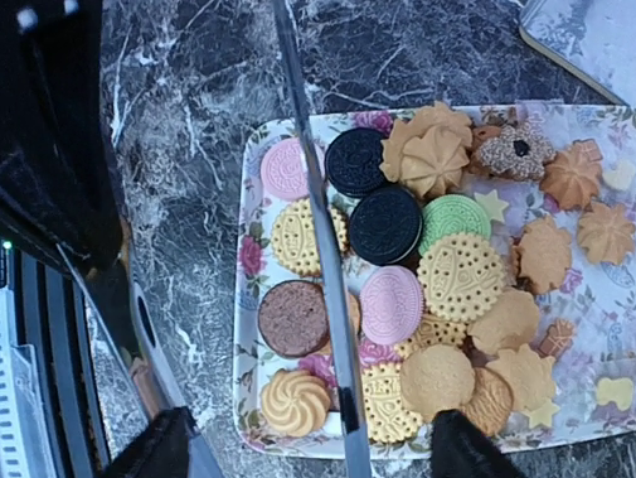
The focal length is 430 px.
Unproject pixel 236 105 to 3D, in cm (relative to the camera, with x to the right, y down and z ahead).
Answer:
(-6.2, -10.0, 31.1)

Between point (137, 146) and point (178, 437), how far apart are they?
0.908 ft

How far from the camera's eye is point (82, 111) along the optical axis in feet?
0.300

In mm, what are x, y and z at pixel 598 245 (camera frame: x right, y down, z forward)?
(172, 6, 227)

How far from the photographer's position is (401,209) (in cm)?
24.0

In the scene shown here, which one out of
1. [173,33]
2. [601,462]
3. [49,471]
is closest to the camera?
[601,462]

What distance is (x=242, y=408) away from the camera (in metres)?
0.241

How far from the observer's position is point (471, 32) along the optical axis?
295mm

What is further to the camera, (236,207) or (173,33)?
(173,33)

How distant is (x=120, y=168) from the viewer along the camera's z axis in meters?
0.315

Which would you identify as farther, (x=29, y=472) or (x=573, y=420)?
(x=29, y=472)

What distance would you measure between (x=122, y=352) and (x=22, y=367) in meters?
0.273

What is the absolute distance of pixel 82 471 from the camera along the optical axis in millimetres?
257

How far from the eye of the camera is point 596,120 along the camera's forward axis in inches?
9.94

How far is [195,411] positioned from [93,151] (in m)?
0.212

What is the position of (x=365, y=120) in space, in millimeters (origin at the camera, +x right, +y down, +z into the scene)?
(32, -77, 275)

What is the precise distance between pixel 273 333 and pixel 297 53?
0.693 ft

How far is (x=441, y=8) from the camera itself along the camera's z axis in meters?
0.305

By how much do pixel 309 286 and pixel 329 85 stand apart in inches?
6.06

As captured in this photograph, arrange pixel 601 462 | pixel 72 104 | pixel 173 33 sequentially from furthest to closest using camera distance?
pixel 173 33, pixel 601 462, pixel 72 104

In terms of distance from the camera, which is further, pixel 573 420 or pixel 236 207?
pixel 236 207

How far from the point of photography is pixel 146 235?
0.295 metres

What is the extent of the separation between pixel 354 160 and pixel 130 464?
221 millimetres
